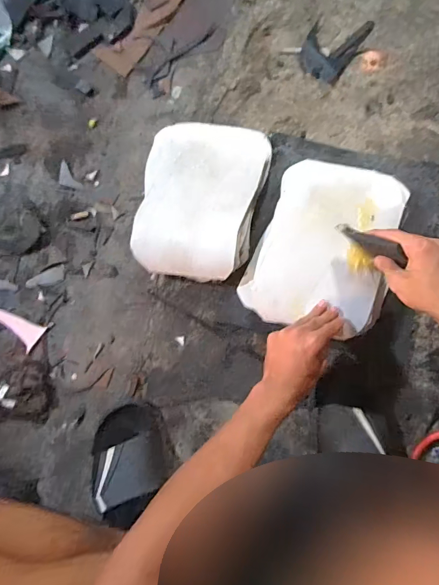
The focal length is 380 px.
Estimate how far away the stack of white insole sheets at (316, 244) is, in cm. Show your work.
Opposite edges: (329, 162), (288, 325)
True size ≈ 26.0 cm
Apparent size = √((329 - 288)² + (325 - 162)²) = 168 px
Distance from the camera = focal length · true size / apparent size = 380 · 26.0 / 168 = 58.8 cm
